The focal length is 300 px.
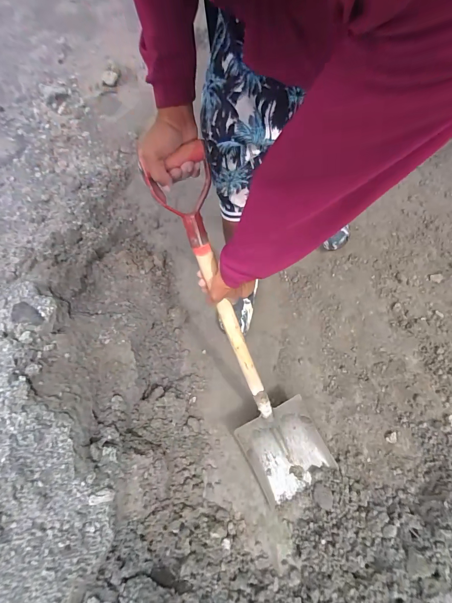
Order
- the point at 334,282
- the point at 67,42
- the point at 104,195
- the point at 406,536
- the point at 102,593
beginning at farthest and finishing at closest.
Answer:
the point at 67,42
the point at 104,195
the point at 334,282
the point at 406,536
the point at 102,593

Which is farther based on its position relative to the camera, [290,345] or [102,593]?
[290,345]

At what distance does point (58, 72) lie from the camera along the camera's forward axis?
1.665 meters

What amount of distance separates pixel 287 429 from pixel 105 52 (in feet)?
7.221

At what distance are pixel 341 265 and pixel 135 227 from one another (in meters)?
0.856

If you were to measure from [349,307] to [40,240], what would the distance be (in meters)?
1.235

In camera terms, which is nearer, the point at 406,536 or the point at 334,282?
the point at 406,536

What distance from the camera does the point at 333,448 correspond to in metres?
0.970

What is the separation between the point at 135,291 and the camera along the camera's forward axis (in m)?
1.074

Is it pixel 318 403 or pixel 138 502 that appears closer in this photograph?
pixel 138 502

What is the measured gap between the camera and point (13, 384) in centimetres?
73.4

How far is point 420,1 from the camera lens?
4.93 inches

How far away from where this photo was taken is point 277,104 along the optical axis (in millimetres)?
495

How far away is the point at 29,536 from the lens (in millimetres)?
684

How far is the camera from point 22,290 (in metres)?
0.834

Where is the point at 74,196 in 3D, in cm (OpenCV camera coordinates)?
(-67.3, -46.6, 132.5)

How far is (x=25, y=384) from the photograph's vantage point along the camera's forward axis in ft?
2.399

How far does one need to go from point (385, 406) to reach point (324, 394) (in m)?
0.219

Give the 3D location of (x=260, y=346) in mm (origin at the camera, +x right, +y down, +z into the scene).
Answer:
(123, 160, 1054)

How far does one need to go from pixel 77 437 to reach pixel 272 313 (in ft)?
2.351

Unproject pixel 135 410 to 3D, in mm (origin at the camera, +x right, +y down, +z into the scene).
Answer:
(-286, 344, 945)

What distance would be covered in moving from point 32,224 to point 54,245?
222 millimetres

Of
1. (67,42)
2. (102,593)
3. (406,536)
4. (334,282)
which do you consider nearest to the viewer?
(102,593)
